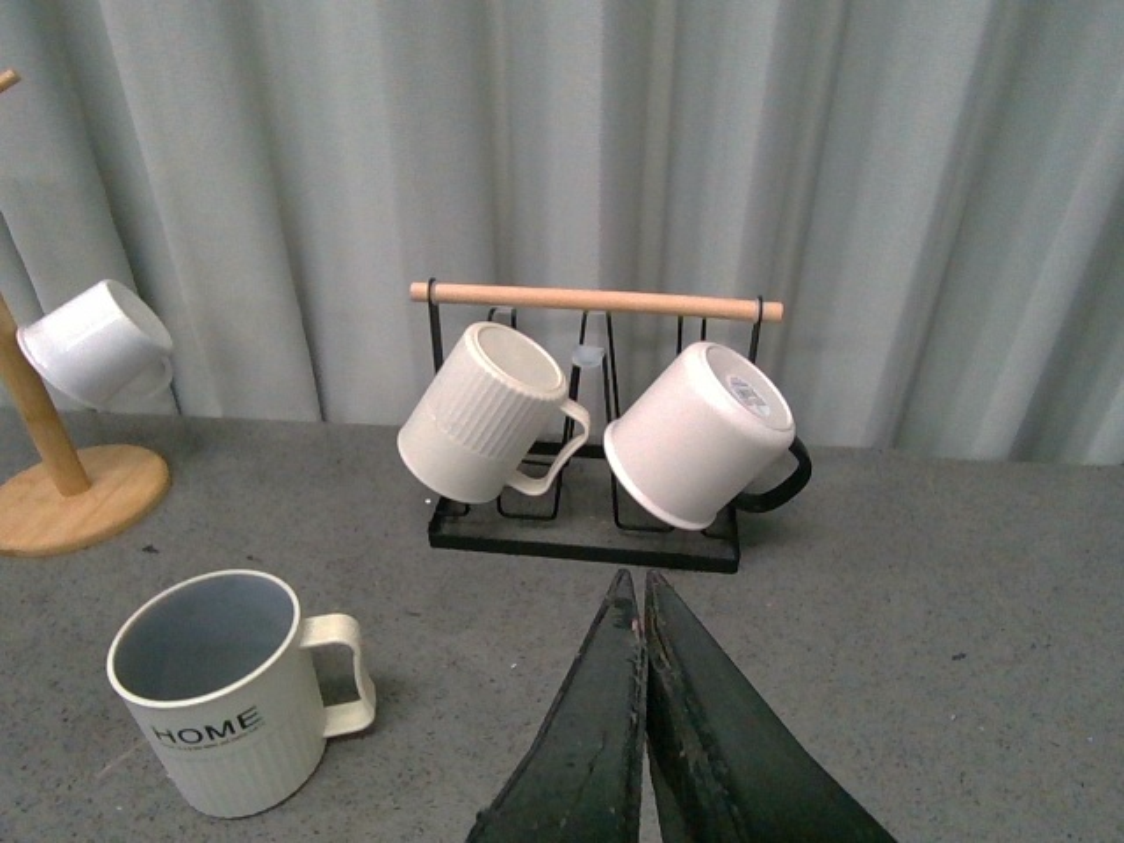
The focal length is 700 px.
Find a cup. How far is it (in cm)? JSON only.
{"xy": [227, 694], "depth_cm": 29.4}
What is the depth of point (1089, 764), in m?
0.372
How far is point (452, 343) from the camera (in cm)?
51.7
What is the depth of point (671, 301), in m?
0.460
